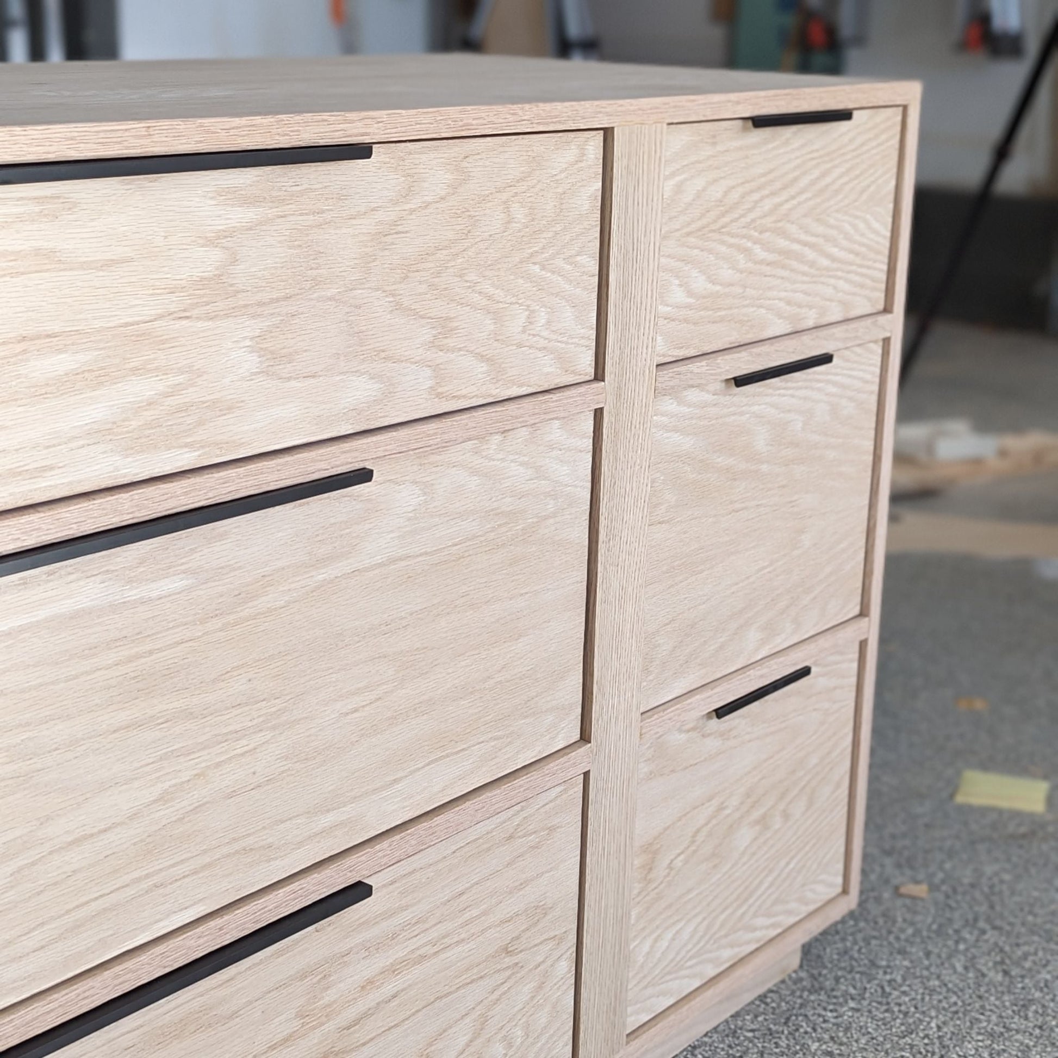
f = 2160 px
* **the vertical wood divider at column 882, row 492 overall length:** 0.69 meters
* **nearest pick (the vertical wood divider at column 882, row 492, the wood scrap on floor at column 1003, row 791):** The vertical wood divider
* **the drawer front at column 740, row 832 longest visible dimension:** 0.38 meters
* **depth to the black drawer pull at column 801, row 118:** 1.70 meters
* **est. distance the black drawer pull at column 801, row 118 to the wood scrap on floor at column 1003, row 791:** 0.97 meters
